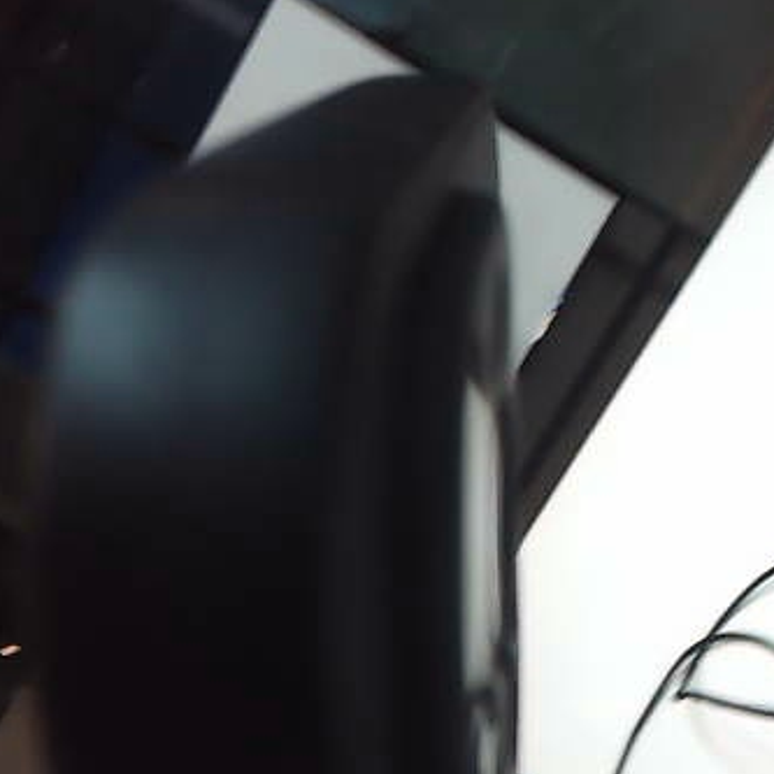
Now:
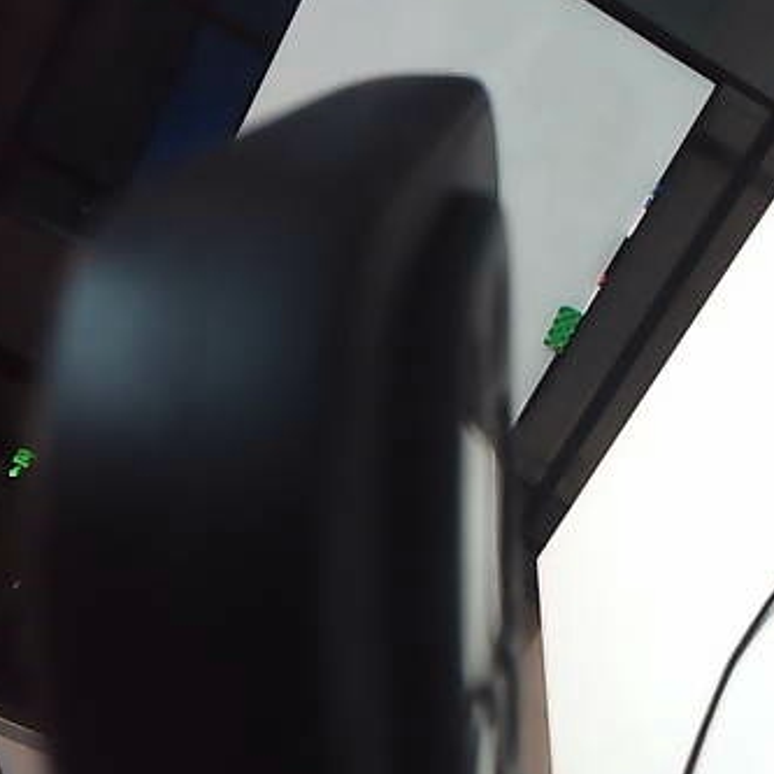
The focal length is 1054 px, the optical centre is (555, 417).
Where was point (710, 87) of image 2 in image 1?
[613, 200]
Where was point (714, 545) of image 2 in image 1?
[615, 637]
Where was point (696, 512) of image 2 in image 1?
[598, 607]
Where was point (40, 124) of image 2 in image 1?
out of view
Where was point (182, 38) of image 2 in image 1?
[91, 144]
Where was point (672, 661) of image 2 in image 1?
[578, 749]
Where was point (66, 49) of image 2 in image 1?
out of view
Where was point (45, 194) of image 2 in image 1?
out of view
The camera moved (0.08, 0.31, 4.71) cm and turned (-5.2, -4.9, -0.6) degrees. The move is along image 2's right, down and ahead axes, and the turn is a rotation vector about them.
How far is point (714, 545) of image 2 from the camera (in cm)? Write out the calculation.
In image 1: (615, 637)
Lens distortion: small
Corrected for the turn = (615, 637) rotated by (5.2, 4.9, 0.6) degrees = (703, 541)
Disparity in x = 703 - 714 = -11 px
Pixels from centre = 703 - 555 = 148 px
Depth = (focal length * move right - pixels from centre * move ahead) / disparity = (1054 * 0.08 - 148 * 4.71) / (-11) = (84.32 - 697.08) / (-11) = -612.76 / (-11) = 55.7 cm
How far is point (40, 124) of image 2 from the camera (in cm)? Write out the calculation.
In image 1: out of view, so can't triangulate
Depth: about 327.1 cm
